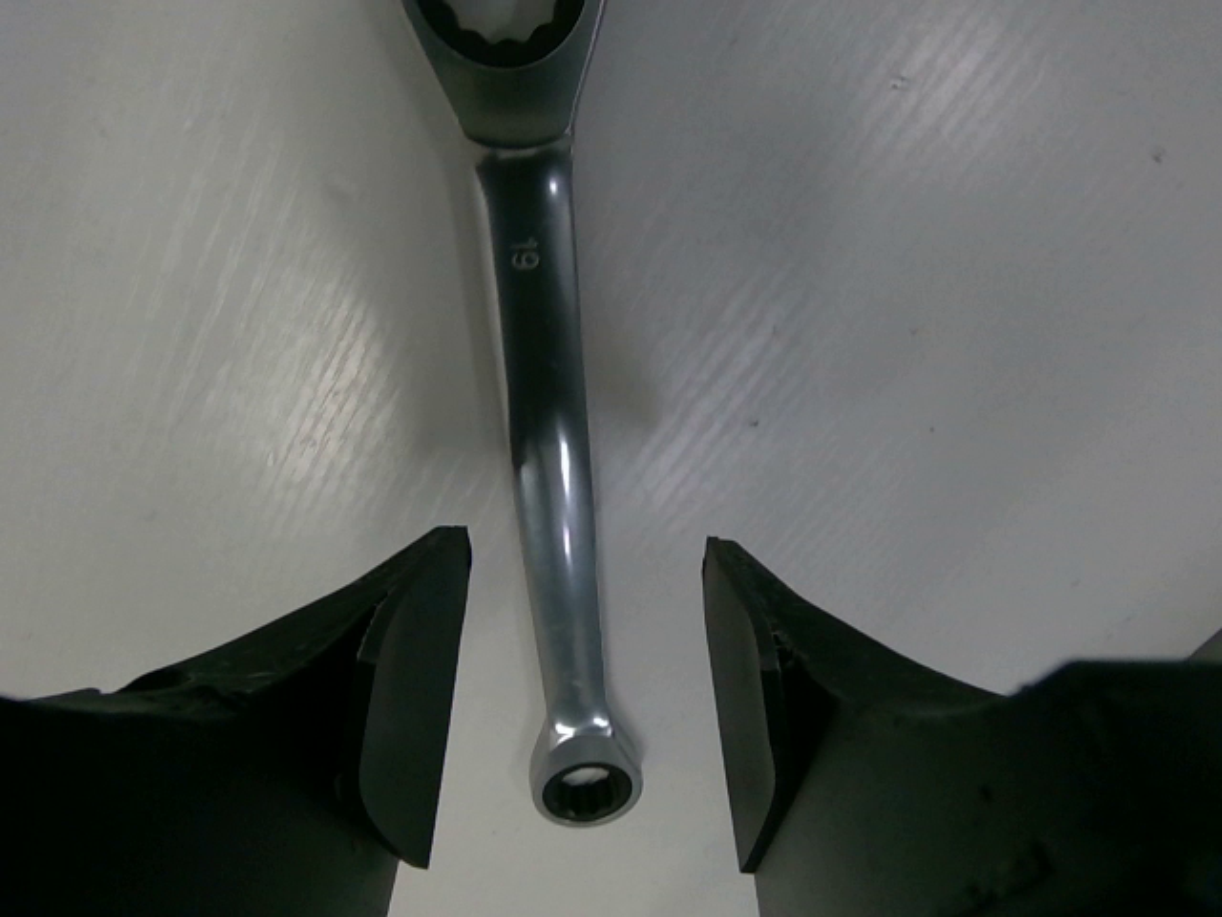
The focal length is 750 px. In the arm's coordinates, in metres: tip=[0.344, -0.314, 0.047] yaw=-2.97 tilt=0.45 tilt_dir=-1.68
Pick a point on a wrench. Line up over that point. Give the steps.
Wrench: pixel (510, 90)
Going straight down, the gripper lands at: (572, 501)
Error right in the image ≈ -0.009 m
Error up in the image ≈ 0.083 m
Image right, in the arm's axes = (cos(yaw), sin(yaw)) = (cos(-2.97), sin(-2.97)) = (-0.985, -0.171)
Image up, in the arm's axes = (-sin(yaw), cos(yaw)) = (0.171, -0.985)
Move = error right × image right + error up × image up = -0.009 × (-0.985, -0.171) + 0.083 × (0.171, -0.985) = (0.023, -0.080) m
New position = tip + move = (0.344, -0.314) + (0.023, -0.080) = (0.367, -0.394) m
Distance to move = √(0.023² + (-0.080)²) = 0.083 m
Already lined up (within 0.02 m)? 0.083 ≥ 0.02, so no
